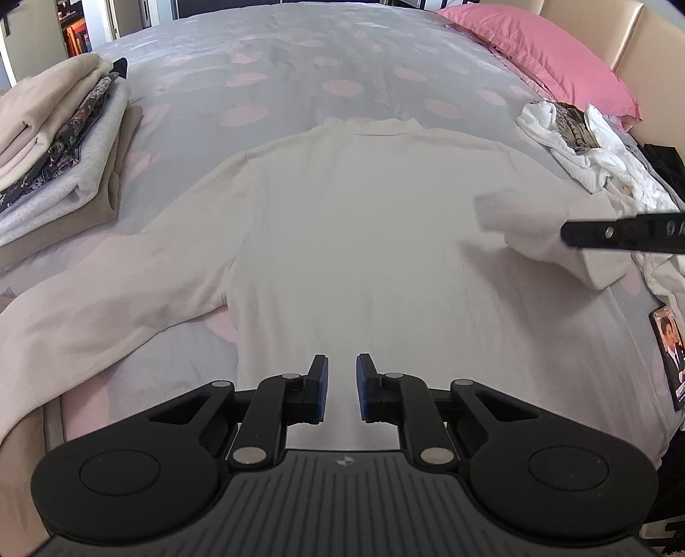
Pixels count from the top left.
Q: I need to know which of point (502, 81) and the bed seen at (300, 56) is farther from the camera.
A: point (502, 81)
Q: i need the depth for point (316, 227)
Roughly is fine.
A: 0.30 m
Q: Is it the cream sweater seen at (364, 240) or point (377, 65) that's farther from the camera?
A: point (377, 65)
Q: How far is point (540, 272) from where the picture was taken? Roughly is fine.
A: 0.30 m
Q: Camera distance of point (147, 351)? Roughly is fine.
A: 0.22 m
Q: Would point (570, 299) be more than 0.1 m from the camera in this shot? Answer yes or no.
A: yes
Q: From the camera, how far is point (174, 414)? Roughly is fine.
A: 0.07 m
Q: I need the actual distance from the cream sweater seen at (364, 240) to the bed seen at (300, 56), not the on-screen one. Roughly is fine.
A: 0.53 m
